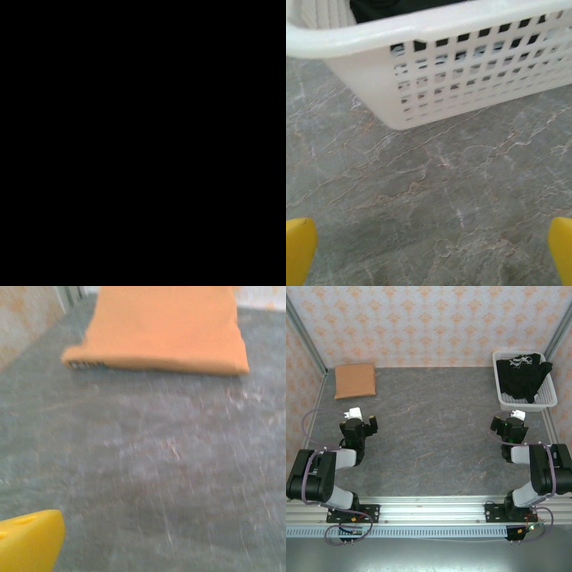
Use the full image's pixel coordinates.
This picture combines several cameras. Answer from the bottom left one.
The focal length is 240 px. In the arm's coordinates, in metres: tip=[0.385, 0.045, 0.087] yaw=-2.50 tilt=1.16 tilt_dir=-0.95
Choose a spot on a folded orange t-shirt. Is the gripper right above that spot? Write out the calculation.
Folded orange t-shirt: at (163, 331)
Spot straight below the gripper: (175, 559)
Gap right in the image: about -0.016 m
Gap up in the image: about 0.237 m
Image right, in the arm's axes = (cos(yaw), sin(yaw)) = (cos(-2.50), sin(-2.50)) = (-0.801, -0.598)
Image up, in the arm's axes = (-sin(yaw), cos(yaw)) = (0.598, -0.801)
Move = gap right * image right + gap up * image up = -0.016 * (-0.801, -0.598) + 0.237 * (0.598, -0.801) = (0.155, -0.180) m
Target = tip + move = (0.385, 0.045) + (0.155, -0.180) = (0.540, -0.135) m
Length of the move = sqrt(0.155^2 + (-0.180)^2) = 0.238 m
Lined up (within 0.02 m)? 0.238 >= 0.02, so no
